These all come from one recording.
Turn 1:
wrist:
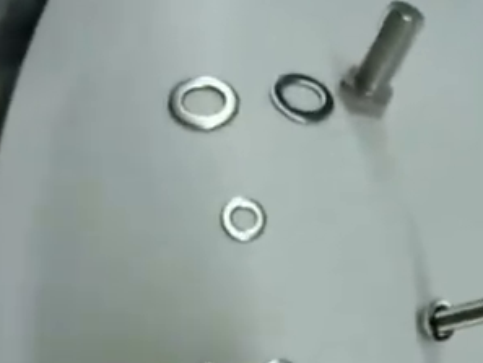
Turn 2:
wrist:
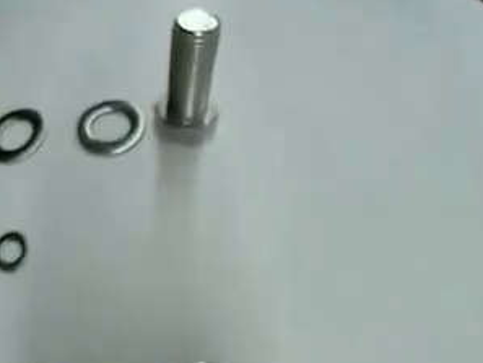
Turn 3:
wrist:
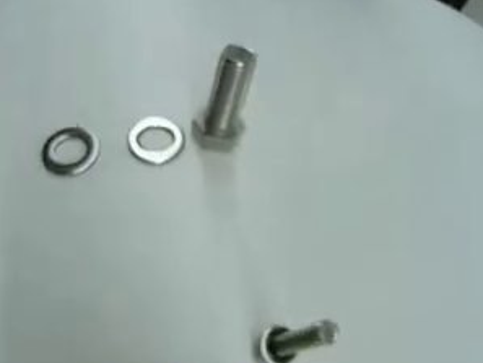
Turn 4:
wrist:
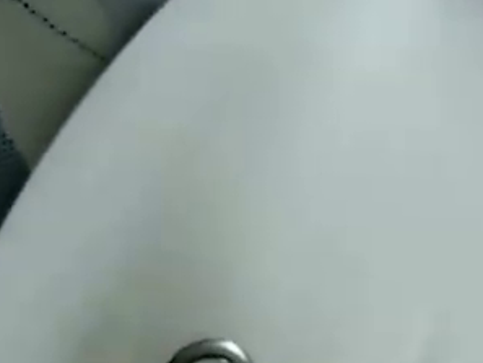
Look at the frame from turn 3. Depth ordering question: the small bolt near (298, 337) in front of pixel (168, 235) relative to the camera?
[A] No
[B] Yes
B
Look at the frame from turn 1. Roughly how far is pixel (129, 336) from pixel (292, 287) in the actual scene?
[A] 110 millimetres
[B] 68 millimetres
B
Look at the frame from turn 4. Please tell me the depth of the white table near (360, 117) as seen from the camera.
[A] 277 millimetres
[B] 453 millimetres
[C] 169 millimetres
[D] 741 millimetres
C
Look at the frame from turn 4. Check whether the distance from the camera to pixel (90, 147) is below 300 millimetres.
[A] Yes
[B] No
A
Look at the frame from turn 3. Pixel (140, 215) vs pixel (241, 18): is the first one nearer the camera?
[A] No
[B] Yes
B
